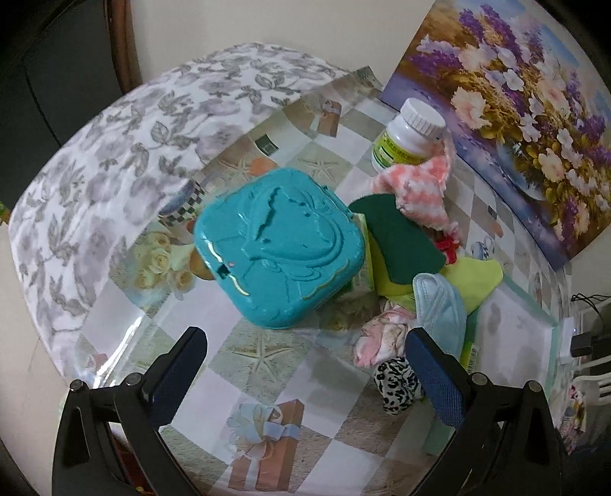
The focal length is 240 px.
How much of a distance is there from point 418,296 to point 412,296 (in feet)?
0.11

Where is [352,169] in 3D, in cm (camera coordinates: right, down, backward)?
(5.7, -11.2, -26.3)

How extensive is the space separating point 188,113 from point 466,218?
0.43m

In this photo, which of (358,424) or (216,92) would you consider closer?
(358,424)

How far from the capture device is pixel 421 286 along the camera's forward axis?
16.0 centimetres

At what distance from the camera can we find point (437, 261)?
0.633 feet

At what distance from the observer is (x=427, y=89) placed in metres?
0.29

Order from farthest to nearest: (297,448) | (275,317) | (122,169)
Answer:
(122,169) → (297,448) → (275,317)

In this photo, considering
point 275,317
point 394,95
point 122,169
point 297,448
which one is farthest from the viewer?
point 394,95

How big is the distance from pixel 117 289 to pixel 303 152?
0.24 m

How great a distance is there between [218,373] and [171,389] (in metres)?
0.11

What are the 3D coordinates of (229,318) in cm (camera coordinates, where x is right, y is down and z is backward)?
(-6.2, 4.6, -18.1)

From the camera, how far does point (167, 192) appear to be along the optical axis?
0.679ft

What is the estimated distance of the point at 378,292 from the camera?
7.57 inches

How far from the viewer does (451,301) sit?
16.2cm

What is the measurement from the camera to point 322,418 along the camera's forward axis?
16.5 cm

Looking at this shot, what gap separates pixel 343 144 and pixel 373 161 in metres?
0.05

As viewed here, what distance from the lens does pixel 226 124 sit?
0.26m

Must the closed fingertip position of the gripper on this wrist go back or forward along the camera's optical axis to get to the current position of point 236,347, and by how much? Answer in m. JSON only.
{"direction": "forward", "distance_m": 0.044}

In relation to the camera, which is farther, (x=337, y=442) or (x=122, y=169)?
(x=122, y=169)

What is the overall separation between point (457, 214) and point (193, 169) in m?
0.35

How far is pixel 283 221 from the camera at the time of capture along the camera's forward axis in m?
0.12

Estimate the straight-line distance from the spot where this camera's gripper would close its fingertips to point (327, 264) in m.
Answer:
0.04

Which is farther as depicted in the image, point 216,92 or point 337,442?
point 216,92

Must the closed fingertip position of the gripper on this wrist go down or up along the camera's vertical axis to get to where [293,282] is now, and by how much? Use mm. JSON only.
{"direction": "up", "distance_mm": 25}

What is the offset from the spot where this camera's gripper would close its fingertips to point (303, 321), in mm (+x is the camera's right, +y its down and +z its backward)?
(-1, 15, -62)

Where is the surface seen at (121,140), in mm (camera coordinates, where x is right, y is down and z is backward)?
(-257, -171, -219)
